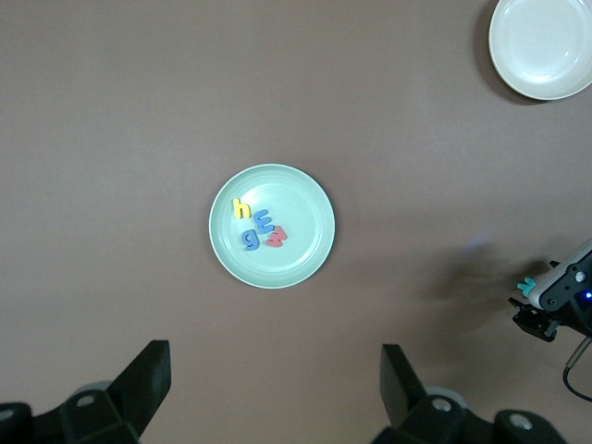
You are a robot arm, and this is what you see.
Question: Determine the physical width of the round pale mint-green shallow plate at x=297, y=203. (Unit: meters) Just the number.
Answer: 0.199

